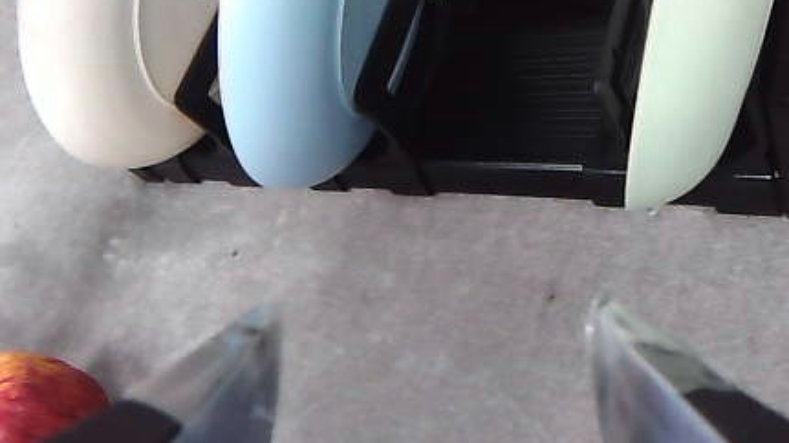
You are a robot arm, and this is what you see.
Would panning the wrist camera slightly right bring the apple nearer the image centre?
no

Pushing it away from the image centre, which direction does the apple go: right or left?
left

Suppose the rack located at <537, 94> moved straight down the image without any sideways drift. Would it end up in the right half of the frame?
yes

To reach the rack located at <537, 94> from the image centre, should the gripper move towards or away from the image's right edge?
towards

